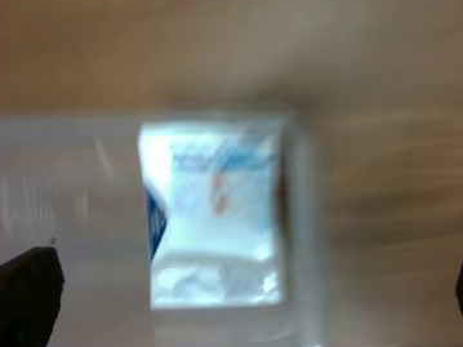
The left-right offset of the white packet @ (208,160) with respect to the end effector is 2.5 centimeters left.
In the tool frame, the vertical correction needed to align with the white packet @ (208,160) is 4.2 centimeters down.
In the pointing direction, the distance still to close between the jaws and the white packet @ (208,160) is 12.1 centimeters.
